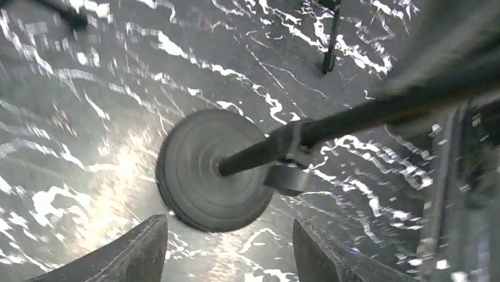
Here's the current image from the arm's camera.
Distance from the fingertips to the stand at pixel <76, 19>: 0.263 meters.
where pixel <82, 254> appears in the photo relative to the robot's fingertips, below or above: Below.
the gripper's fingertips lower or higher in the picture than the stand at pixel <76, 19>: Lower.
